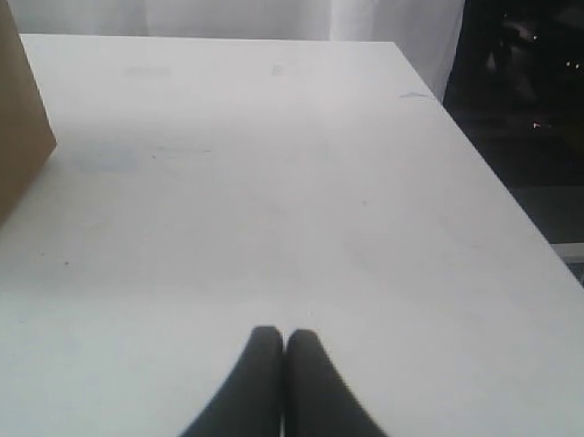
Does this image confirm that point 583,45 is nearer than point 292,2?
No

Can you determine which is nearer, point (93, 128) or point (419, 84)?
point (93, 128)

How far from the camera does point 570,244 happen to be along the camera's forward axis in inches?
53.54

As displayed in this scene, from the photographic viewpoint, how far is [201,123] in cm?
52.8

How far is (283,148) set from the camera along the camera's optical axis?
1.649ft

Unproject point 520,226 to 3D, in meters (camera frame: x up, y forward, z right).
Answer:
(-0.006, 0.429, 0.169)

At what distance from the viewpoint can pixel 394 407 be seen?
0.970ft

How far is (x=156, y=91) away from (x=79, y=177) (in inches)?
6.47

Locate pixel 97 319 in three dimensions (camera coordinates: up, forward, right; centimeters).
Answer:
(-5.8, 33.1, -11.2)

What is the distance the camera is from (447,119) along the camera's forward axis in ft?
1.86

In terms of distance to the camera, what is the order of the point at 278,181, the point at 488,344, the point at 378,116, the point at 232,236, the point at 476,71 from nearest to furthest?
the point at 488,344
the point at 232,236
the point at 278,181
the point at 378,116
the point at 476,71

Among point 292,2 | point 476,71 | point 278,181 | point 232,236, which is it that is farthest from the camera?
point 476,71

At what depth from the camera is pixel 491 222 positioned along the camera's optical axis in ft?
1.42

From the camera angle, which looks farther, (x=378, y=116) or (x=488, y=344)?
(x=378, y=116)

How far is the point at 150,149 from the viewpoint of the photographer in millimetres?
484

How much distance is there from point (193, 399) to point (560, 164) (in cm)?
175.7

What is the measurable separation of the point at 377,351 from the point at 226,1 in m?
0.58

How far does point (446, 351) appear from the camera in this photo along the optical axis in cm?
32.7

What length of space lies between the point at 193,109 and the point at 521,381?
37.3 centimetres

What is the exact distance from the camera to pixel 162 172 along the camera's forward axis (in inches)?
18.04

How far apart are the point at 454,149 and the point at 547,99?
188.6 cm

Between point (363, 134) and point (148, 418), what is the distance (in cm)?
33.5

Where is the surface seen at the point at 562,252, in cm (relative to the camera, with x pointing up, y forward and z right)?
(-7.8, 132.2, 61.5)
